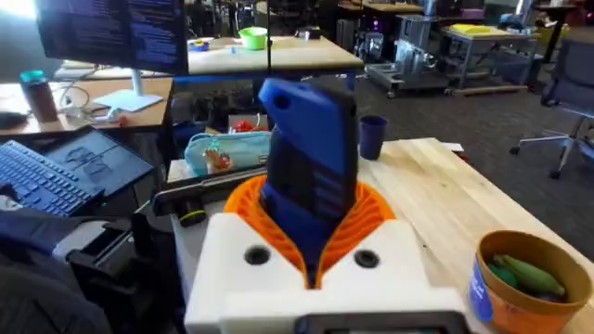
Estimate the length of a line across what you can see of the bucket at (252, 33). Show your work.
Real size ≈ 18.2 cm
Edge pixels: (241, 38), (265, 38)
Size in pixels = 265 − 241 = 24 px
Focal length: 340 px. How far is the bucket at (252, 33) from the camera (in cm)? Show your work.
Distance from the camera = focal length × real size ÷ size in pixels = 340 × 18.2 ÷ 24 = 257.8 cm
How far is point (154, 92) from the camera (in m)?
1.627
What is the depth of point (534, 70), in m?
4.692
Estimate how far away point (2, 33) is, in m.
1.891
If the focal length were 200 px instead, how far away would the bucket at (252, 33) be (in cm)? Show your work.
Distance from the camera = focal length × real size ÷ size in pixels = 200 × 18.2 ÷ 24 = 151.7 cm
